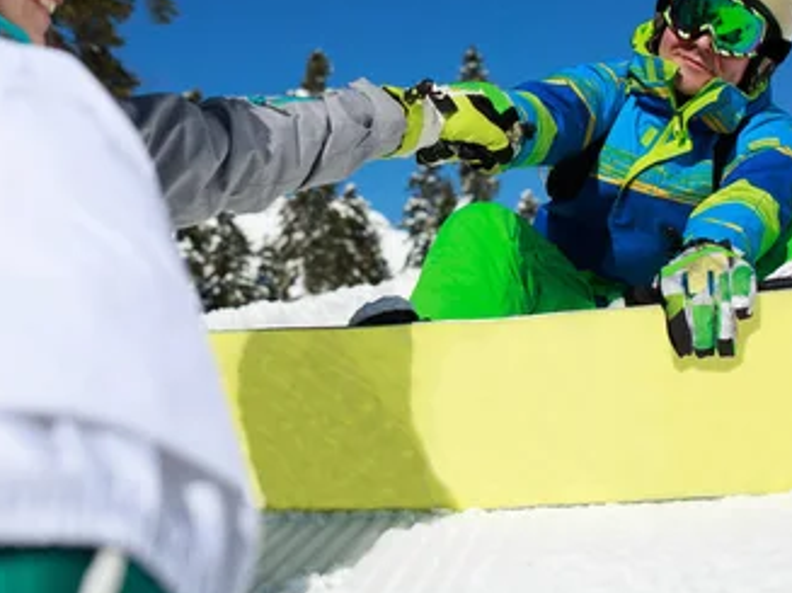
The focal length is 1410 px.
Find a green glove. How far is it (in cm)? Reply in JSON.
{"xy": [458, 124], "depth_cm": 209.3}
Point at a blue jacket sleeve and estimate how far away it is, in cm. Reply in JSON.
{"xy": [756, 187], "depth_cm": 225.2}
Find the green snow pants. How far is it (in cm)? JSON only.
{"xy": [551, 284], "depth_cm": 250.8}
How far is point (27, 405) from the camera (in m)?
0.857
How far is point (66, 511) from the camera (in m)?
0.852
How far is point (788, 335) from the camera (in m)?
1.953
